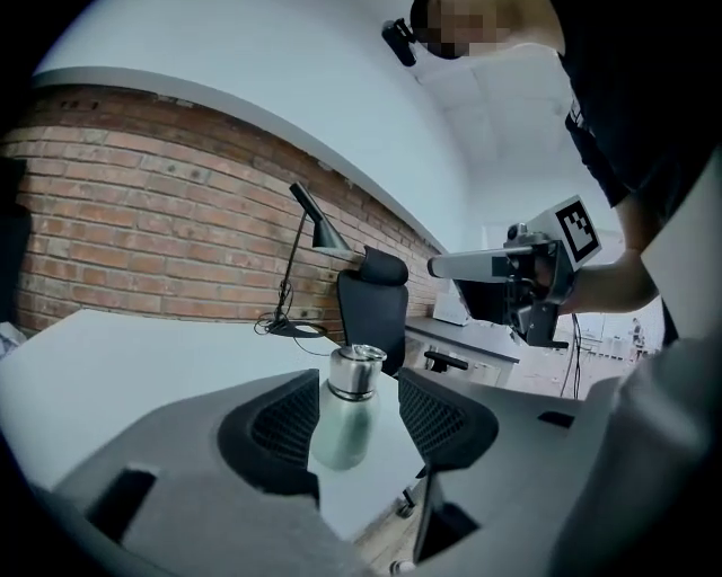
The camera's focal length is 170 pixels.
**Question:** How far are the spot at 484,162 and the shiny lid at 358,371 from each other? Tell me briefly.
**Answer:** My estimate is 138.7 inches.

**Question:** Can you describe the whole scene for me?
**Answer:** A gripper with two dark textured jaws is positioned around a pale bottle with a metallic top, at a white table. Behind it are a black desk lamp, a black office chair and a brick wall. On the right, a person in dark clothing holds another device with a black-and-white square marker on it.

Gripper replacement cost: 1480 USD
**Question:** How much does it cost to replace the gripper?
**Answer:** 1480 USD

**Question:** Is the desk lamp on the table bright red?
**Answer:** No, the desk lamp is black.

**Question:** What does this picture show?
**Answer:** It shows a wide-angle view from a gripper reaching around a bottle at a white table, with a lamp, an office chair and a person nearby.

